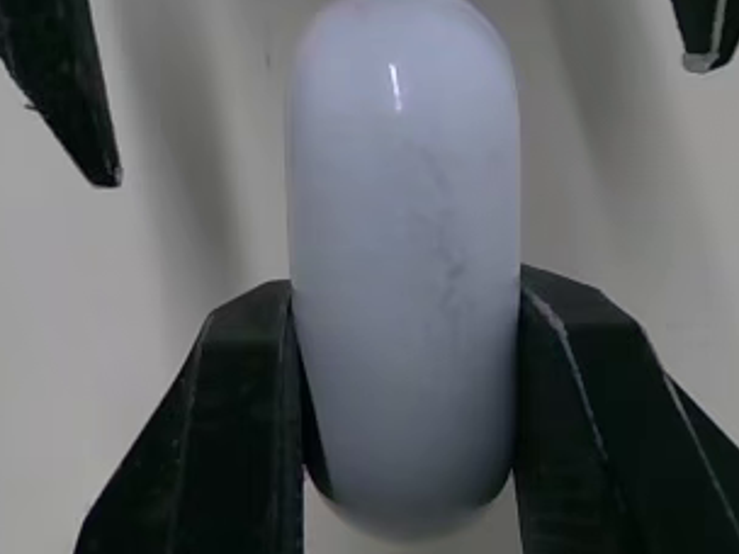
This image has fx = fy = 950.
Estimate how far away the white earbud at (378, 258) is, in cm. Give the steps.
Real span: about 1.9 cm
Endpoints: (292, 258), (519, 258)
Span in pixels = 519 - 292 = 227 px
Distance = focal length * real span / span in pixels = 950 * 1.9 / 227 = 8.0 cm
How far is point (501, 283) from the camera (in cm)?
8.0
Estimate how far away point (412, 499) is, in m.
0.080
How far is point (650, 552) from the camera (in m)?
0.061
